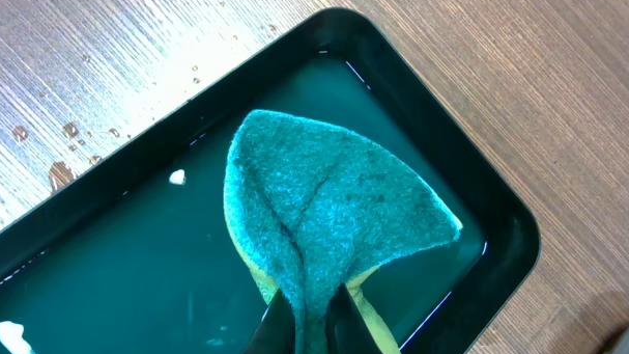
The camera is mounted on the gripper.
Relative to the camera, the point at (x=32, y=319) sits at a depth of 0.16 m.
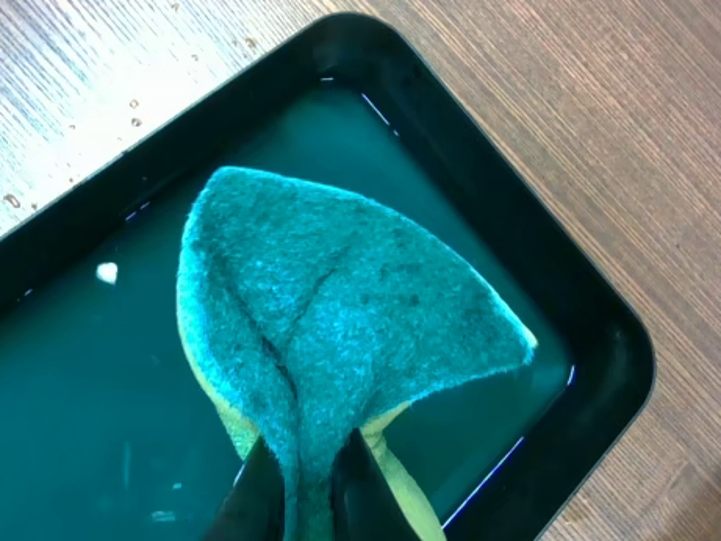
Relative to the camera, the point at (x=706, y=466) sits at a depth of 0.25 m.
